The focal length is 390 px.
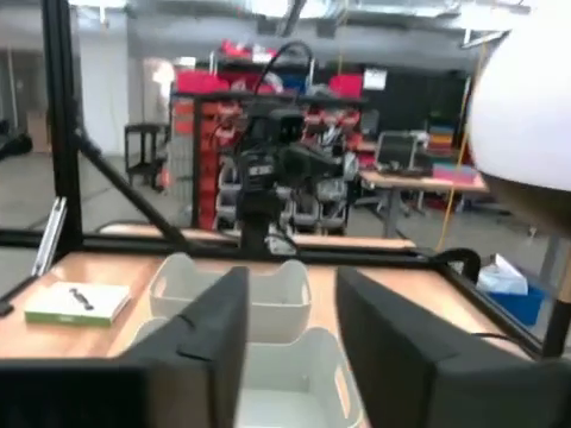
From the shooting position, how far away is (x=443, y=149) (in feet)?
8.87

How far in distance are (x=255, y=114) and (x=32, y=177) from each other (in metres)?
4.07

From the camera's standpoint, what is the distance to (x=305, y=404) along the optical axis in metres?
0.39

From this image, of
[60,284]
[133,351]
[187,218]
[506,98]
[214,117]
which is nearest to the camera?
[133,351]

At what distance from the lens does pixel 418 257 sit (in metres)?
0.81

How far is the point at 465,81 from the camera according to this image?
430.2 cm

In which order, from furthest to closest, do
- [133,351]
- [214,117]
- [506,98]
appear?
[214,117]
[506,98]
[133,351]

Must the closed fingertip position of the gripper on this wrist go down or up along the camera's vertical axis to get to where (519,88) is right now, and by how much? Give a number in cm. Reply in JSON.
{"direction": "up", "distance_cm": 10.7}

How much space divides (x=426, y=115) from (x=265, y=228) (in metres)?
4.14

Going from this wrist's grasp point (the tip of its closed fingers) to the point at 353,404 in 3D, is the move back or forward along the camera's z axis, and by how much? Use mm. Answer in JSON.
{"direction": "forward", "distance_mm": 197}

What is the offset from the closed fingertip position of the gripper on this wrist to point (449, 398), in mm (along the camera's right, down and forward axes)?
(22, 7, -55)

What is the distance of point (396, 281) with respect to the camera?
723 millimetres

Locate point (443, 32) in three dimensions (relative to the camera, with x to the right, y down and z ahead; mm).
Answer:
(1751, -2032, 4424)

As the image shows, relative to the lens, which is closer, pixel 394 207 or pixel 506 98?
pixel 506 98

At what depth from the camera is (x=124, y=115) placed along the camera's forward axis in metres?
4.44

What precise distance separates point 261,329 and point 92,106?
15.777ft

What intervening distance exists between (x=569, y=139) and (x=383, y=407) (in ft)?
0.87

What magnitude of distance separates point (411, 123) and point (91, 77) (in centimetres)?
375.1

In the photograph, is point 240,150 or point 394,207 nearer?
point 240,150

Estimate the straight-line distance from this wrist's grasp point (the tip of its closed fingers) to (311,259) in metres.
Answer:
0.67

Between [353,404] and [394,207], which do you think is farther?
[394,207]

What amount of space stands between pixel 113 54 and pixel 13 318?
4618 millimetres

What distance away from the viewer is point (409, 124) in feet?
14.55

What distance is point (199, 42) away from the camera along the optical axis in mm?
4371

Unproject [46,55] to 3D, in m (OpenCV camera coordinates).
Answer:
(-0.405, -0.270, 0.612)

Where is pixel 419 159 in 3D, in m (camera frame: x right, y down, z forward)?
(1.025, -0.418, 3.052)

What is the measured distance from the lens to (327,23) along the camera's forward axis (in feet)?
14.50
